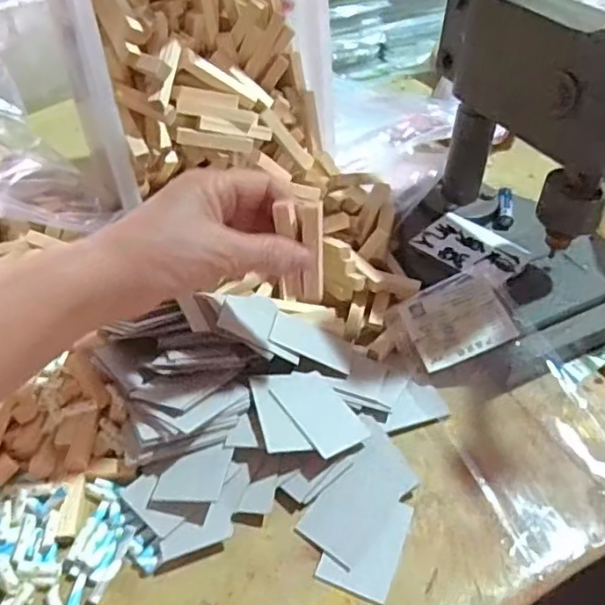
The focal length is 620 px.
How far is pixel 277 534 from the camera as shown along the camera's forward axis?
0.357 m

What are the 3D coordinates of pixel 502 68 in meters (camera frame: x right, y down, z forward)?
(0.144, -0.169, 0.443)

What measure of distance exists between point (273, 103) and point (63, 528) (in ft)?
1.154

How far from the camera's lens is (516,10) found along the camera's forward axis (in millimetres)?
415

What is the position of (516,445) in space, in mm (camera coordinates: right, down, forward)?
(141, 94, 406)

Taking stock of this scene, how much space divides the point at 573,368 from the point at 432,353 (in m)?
0.108

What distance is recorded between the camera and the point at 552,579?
34.3 cm

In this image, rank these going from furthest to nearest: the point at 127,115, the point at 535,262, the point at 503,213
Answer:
the point at 503,213, the point at 535,262, the point at 127,115

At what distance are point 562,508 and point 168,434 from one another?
24.1cm

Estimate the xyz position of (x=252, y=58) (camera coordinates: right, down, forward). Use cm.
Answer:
(-4.0, -19.8, 50.0)

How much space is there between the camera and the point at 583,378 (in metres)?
0.446

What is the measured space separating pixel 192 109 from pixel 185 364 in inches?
8.02

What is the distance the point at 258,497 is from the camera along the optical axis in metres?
0.366

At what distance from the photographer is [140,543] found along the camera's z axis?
34.7 cm

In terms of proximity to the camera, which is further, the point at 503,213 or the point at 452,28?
the point at 503,213

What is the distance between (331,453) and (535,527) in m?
0.127

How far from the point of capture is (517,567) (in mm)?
345

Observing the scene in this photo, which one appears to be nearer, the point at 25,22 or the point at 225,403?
the point at 225,403

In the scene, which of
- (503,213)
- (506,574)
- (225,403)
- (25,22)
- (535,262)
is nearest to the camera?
(506,574)

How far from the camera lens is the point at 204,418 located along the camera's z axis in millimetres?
374

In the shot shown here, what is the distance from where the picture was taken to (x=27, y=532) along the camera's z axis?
34.6 cm

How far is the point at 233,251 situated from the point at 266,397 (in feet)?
0.346

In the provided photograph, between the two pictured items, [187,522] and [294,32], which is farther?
[294,32]
